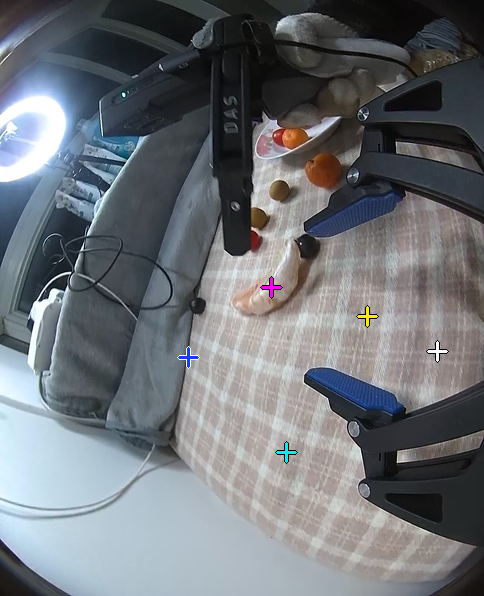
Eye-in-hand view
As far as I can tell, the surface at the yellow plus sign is sixteen centimetres from the camera.
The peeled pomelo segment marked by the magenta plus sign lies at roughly twenty-one centimetres from the camera.
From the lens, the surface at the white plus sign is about eleven centimetres away.
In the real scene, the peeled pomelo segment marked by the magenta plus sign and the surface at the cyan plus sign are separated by fifteen centimetres, point to point.
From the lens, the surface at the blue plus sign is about thirty-two centimetres away.
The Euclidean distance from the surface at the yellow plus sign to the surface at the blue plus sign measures twenty-five centimetres.
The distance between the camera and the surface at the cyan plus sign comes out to sixteen centimetres.
